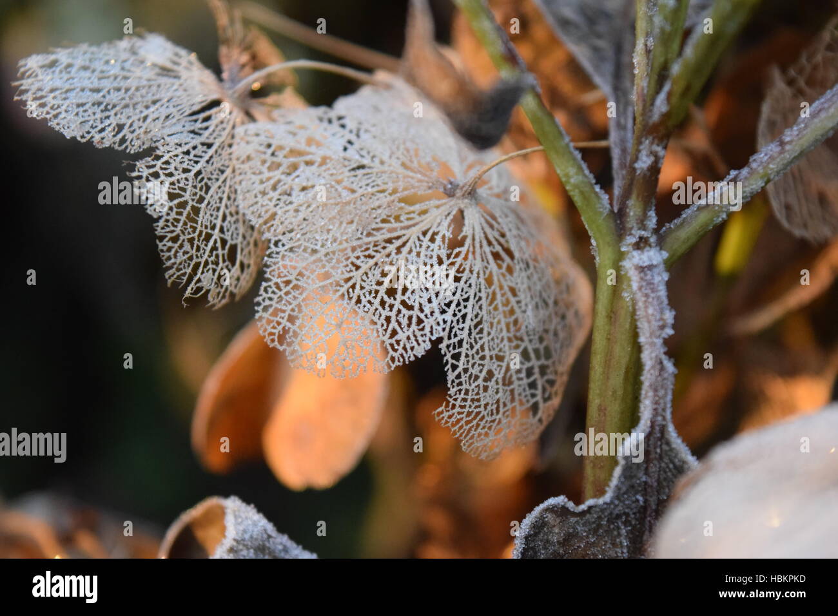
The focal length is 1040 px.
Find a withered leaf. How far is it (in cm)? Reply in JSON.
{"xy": [227, 533], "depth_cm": 11.5}
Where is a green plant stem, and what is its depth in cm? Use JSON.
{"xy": [611, 373], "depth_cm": 11.0}
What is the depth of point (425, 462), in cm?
16.7
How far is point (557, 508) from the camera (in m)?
0.107
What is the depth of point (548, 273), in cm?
12.4
